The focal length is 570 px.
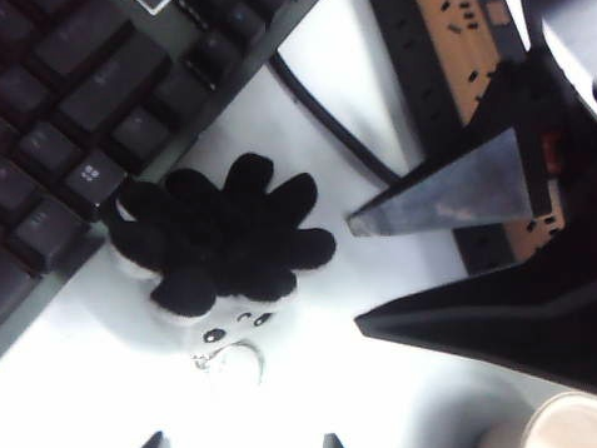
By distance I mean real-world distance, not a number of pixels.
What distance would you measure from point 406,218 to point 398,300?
0.050 m

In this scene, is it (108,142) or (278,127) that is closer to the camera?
(108,142)

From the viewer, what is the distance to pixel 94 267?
0.231m

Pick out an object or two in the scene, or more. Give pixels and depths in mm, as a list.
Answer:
- octopus (217, 240): 208 mm

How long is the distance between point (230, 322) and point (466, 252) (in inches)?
6.06

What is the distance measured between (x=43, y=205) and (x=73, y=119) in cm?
3.2

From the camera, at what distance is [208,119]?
0.777ft

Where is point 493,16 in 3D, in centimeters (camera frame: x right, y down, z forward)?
(11.0, -11.7, 31.9)

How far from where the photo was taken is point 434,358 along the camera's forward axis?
11.55 inches

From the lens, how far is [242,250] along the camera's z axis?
203mm

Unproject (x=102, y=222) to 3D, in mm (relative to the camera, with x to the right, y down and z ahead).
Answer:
(-71, -1, 206)

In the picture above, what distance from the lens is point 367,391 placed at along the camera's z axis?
27.3 cm

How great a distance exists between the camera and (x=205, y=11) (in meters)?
0.235

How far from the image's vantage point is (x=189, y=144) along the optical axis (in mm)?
235

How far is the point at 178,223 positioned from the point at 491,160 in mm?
116

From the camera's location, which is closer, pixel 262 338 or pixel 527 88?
pixel 527 88

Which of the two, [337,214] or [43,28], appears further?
[337,214]

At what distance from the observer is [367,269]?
0.941ft
